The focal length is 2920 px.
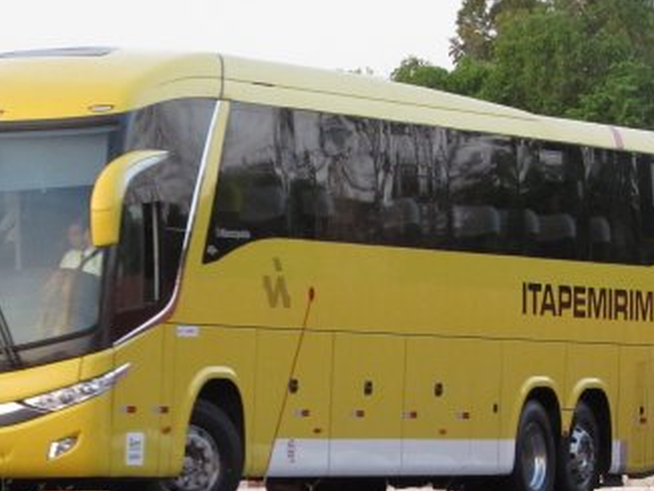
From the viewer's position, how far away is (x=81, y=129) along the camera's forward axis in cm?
2240

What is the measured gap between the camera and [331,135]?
2504 cm

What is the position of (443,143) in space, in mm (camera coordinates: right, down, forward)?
(1061, -924, 26646)

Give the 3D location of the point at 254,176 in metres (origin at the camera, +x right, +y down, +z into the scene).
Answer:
(-0.59, -0.56, 23.79)

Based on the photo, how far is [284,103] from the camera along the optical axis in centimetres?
2447

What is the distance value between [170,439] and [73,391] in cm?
114

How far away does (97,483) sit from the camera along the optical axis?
74.6 ft

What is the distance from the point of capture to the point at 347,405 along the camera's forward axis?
25.3m

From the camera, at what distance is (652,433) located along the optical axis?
30.3m

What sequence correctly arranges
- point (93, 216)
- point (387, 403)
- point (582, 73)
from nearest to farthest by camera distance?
1. point (93, 216)
2. point (387, 403)
3. point (582, 73)

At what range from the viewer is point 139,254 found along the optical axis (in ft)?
73.2

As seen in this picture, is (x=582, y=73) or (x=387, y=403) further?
(x=582, y=73)

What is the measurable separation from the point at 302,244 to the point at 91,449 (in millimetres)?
3302

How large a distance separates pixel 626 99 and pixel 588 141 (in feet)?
117

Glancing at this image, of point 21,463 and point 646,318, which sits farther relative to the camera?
point 646,318

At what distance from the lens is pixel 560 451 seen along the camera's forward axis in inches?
1126

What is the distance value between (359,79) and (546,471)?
470cm

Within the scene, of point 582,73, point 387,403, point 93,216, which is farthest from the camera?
point 582,73

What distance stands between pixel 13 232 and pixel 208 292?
178 cm

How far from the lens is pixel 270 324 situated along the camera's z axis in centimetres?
2404

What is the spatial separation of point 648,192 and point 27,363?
31.8 ft

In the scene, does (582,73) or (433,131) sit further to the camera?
(582,73)

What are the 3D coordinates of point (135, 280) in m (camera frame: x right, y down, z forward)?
(-1.46, 0.27, 22.30)
